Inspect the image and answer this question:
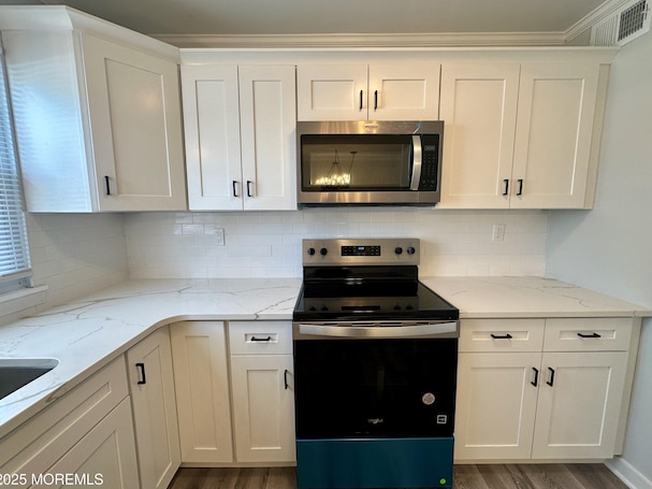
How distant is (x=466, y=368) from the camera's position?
150 centimetres

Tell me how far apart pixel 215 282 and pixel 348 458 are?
130 centimetres

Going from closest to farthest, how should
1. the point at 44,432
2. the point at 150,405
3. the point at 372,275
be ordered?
the point at 44,432
the point at 150,405
the point at 372,275

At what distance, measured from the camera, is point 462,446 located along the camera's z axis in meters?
1.57

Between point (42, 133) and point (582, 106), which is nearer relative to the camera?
point (42, 133)

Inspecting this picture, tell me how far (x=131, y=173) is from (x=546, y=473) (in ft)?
9.04

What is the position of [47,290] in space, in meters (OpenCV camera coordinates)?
(-1.42, 0.23, 1.50)

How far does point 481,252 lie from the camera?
208 centimetres

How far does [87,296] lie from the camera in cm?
172

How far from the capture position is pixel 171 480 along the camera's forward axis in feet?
5.08

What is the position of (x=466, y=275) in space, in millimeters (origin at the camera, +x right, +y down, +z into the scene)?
(1005, 222, 2096)

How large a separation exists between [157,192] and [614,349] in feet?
8.30

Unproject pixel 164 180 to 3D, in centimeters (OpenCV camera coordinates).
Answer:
(-90, -36, 165)

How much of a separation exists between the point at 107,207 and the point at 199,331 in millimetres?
767

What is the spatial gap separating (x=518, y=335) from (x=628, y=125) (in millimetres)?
1243

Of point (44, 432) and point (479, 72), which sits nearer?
point (44, 432)

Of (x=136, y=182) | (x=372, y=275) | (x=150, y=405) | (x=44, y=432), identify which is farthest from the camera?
(x=372, y=275)

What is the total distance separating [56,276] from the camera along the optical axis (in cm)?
155

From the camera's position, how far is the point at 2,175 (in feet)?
4.32

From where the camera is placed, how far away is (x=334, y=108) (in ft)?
5.42

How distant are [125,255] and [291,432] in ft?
5.31

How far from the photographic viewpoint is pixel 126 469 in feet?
3.78
